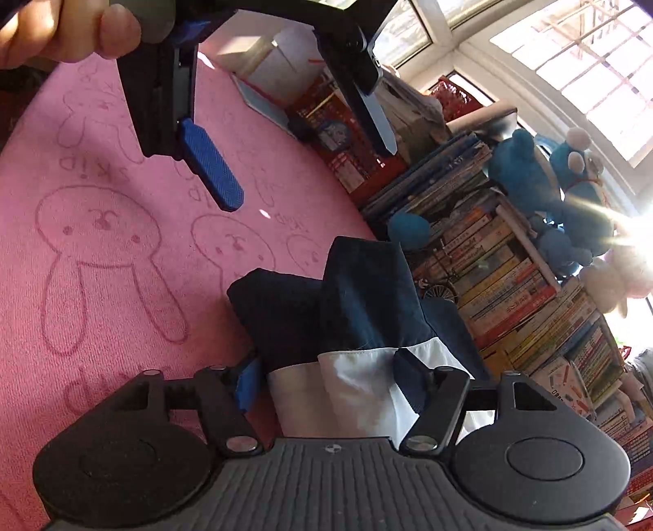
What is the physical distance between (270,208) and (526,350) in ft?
1.705

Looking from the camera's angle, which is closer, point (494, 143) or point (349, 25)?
point (349, 25)

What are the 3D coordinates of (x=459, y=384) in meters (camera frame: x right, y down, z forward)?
(0.037, 0.030, 0.082)

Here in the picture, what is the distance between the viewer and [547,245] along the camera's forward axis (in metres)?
0.465

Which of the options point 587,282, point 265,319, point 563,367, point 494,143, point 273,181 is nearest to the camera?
point 265,319

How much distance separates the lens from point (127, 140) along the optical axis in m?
0.174

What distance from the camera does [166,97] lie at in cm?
11.8

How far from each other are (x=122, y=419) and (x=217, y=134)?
333 millimetres

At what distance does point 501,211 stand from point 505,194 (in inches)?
1.63

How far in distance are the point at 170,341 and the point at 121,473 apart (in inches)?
3.66

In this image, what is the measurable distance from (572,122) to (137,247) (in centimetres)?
87.6

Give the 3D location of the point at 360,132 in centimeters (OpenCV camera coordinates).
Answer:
(5.7, -31.6, 59.5)

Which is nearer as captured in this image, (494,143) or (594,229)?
(594,229)

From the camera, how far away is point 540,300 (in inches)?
17.20

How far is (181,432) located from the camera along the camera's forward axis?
0.057 m

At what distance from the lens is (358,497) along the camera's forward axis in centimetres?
4.4

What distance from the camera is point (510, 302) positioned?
492 mm

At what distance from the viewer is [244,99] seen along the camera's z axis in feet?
1.580

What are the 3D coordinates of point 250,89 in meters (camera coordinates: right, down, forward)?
(-0.185, -0.431, 0.571)

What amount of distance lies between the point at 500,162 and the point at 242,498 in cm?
62.1

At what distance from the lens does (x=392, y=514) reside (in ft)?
0.128

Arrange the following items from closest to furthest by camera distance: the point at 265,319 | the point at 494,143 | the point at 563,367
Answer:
1. the point at 265,319
2. the point at 563,367
3. the point at 494,143

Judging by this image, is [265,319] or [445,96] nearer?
[265,319]
